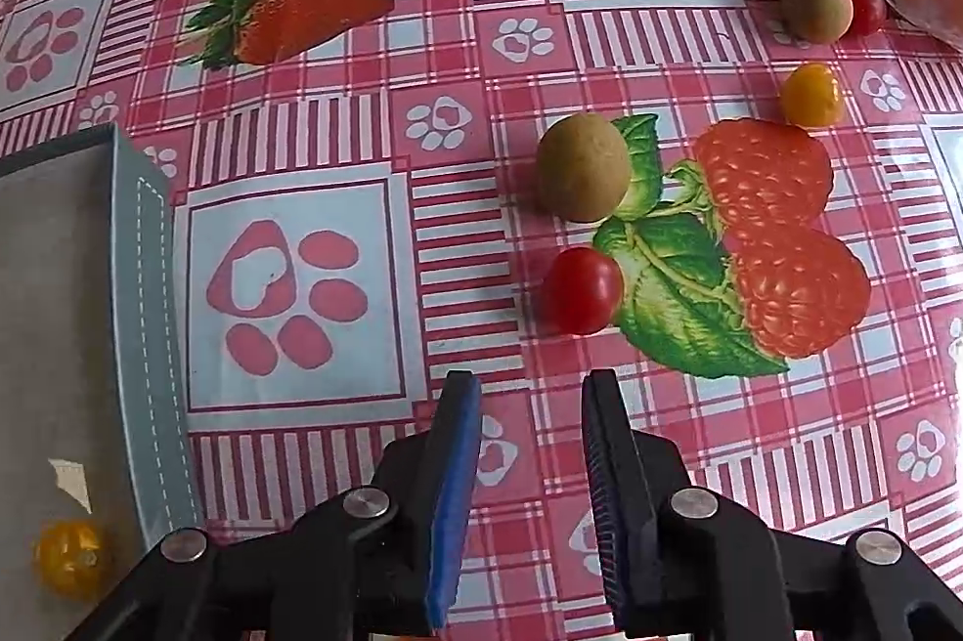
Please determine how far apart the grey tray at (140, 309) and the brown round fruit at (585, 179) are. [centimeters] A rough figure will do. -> roughly 12 centimeters
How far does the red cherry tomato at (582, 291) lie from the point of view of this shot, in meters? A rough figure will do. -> roughly 0.14 meters
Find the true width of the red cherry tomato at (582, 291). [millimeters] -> roughly 19 millimeters
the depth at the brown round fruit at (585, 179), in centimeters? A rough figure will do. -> roughly 15 centimeters
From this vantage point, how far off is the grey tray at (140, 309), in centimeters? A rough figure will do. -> roughly 13 centimeters
